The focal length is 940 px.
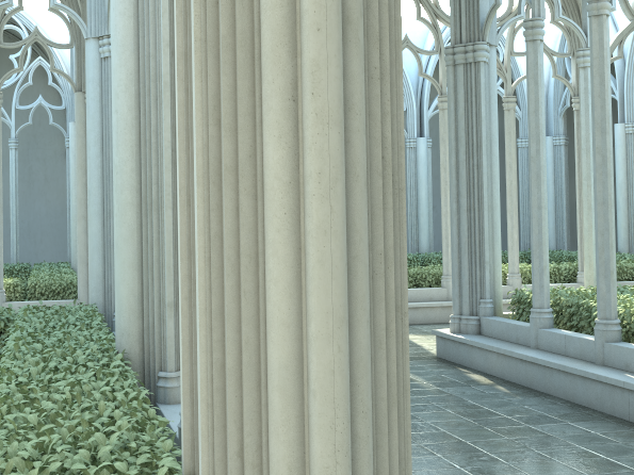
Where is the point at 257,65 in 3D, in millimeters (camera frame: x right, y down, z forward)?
(-184, -531, 2895)

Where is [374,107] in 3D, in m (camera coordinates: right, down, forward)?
(0.18, -0.42, 3.04)

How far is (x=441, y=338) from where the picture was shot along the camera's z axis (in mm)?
12641

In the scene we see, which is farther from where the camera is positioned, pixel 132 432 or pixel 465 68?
pixel 465 68

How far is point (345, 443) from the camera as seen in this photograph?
9.27ft

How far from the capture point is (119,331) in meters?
6.65

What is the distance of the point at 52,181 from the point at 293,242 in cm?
2597

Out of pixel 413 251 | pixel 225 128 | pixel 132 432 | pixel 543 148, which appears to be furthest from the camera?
pixel 413 251

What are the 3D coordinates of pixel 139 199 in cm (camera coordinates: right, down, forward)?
(-126, -27, 662)

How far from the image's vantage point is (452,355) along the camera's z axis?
12.3m

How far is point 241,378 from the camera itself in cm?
295

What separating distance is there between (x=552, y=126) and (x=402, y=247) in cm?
2510

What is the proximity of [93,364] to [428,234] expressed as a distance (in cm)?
2057

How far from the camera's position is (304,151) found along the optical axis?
283cm

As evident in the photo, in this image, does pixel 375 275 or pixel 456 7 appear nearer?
pixel 375 275

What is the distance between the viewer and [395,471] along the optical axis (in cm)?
310

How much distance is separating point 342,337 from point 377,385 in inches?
12.2

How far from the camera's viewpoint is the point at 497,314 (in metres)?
12.5

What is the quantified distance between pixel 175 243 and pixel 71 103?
57.8 ft

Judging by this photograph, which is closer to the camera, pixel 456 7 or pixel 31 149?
pixel 456 7

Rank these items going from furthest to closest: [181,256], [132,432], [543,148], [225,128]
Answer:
[543,148], [132,432], [181,256], [225,128]

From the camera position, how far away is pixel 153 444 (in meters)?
4.11

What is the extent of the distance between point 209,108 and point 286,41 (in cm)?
33
